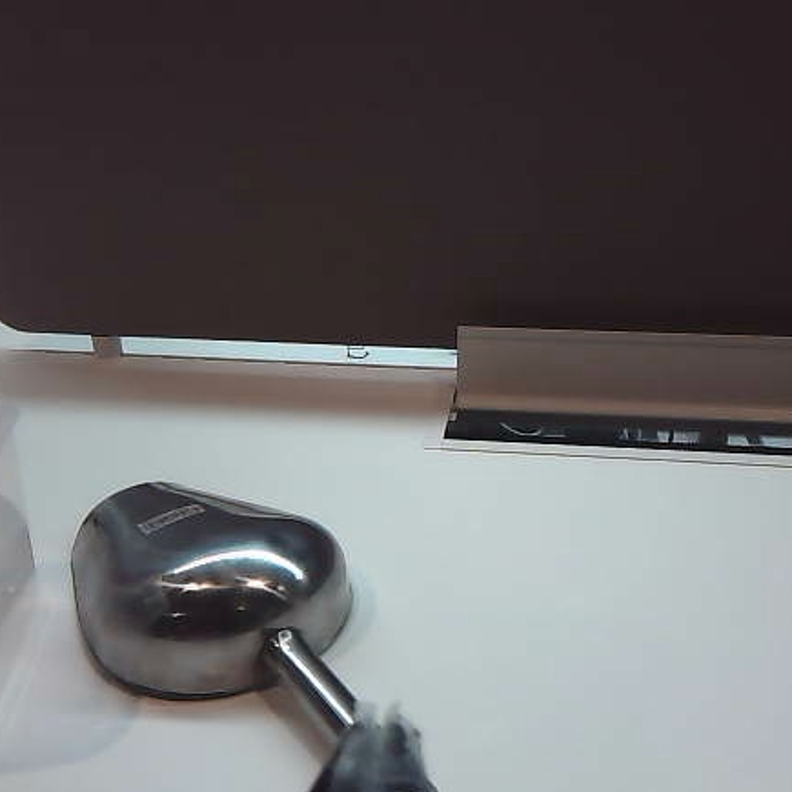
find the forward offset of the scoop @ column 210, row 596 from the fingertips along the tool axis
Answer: about 19.5 cm
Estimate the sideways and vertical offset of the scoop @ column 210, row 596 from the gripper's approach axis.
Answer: left: 9.6 cm, then down: 16.5 cm
